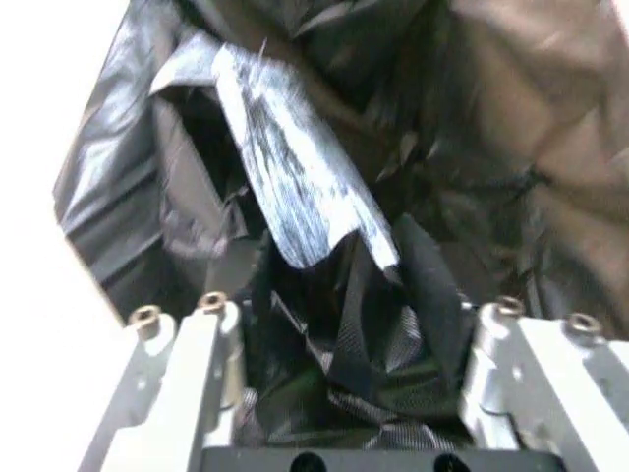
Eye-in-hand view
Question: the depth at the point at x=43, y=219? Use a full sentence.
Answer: In this image, the depth of the point at x=43, y=219 is roughly 22.9 centimeters.

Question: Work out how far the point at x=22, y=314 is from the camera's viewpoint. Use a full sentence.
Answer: In this image, the depth of the point at x=22, y=314 is roughly 22.0 centimeters.

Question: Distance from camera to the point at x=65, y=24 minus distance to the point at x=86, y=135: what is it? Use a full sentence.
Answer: Compared with the point at x=86, y=135, the point at x=65, y=24 is farther from the lens by 4.0 centimeters.

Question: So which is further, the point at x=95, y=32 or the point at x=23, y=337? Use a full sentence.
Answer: Of the point at x=95, y=32 and the point at x=23, y=337, the more remote from the camera is the point at x=95, y=32.

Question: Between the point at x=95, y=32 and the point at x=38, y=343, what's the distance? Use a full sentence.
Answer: distance from the point at x=95, y=32 to the point at x=38, y=343 is roughly 18.2 centimeters

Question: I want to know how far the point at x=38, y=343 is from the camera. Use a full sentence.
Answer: From the look of it, the point at x=38, y=343 is 22.3 centimeters from the camera.

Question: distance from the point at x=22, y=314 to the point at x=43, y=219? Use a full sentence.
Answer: The vector from the point at x=22, y=314 to the point at x=43, y=219 has a length of 5.1 centimeters.

